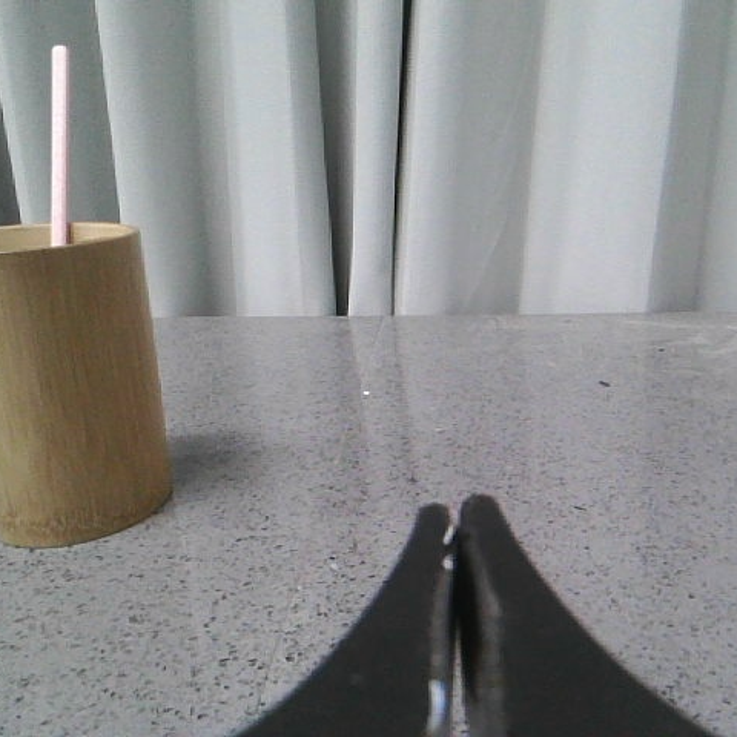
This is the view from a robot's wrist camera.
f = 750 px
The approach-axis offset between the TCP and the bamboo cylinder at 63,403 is 7 inches.
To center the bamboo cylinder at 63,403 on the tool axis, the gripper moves 6 inches left and 2 inches down.
